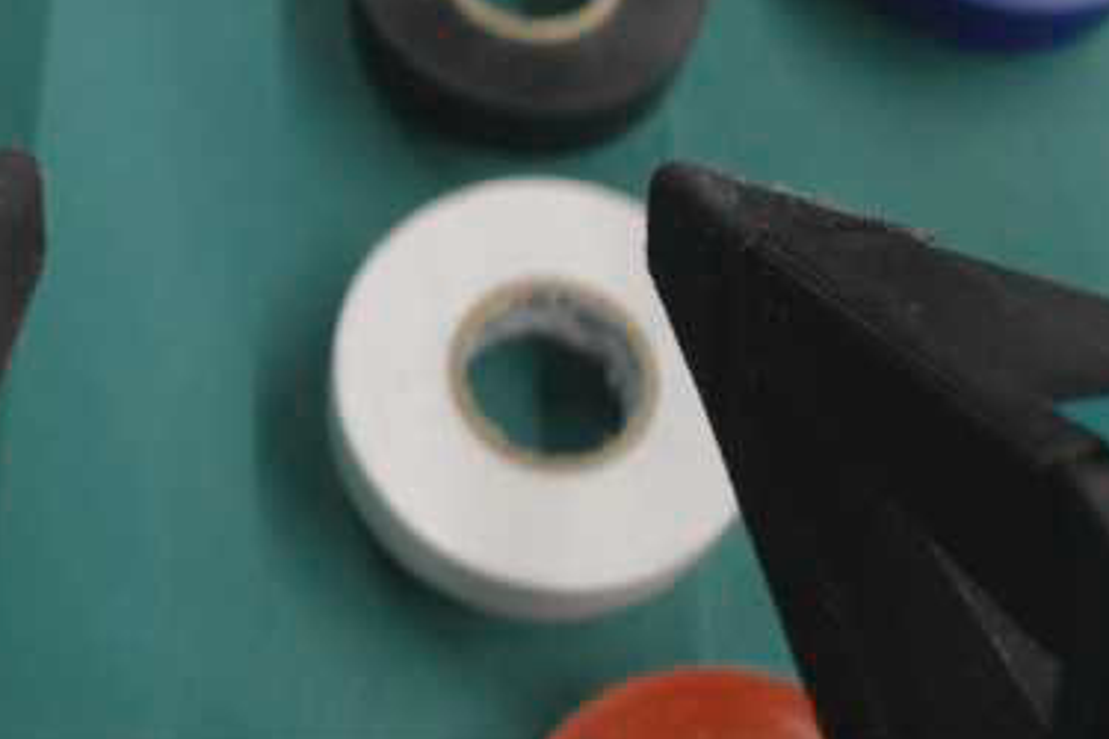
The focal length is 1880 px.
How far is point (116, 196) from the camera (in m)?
0.356
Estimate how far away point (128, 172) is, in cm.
35.9
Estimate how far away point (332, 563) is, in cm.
32.3
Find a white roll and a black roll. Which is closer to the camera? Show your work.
White roll: at (530, 533), depth ≈ 31.1 cm
Black roll: at (563, 81), depth ≈ 35.8 cm
Comparison: 31.1 < 35.8
Closer: white roll
